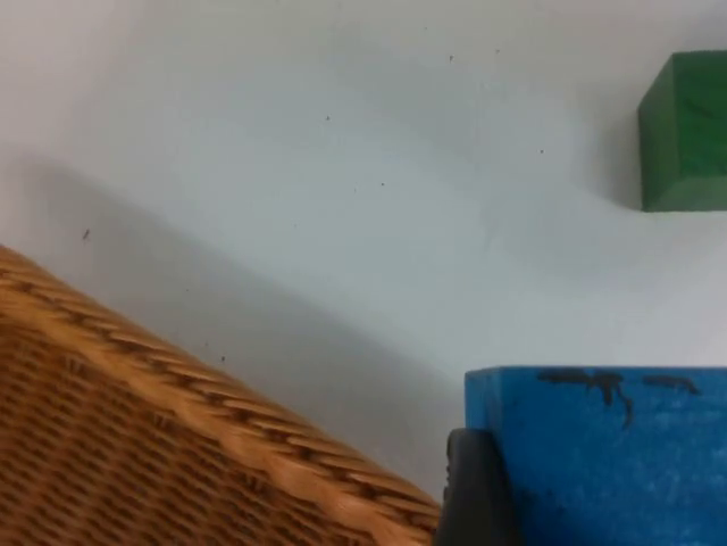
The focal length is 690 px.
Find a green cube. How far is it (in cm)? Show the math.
Pixel: (684, 130)
Edge pixels: (682, 52), (682, 211)
Span in pixels = 211 − 52 = 159 px
True span ≈ 6.4 cm
Distance = focal length × true span / span in pixels = 690 × 6.4 / 159 = 27.8 cm
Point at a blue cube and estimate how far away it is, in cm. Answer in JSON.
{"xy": [602, 456], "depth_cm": 10.1}
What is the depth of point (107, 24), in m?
0.346
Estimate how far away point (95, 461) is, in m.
0.298
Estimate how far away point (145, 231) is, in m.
0.325
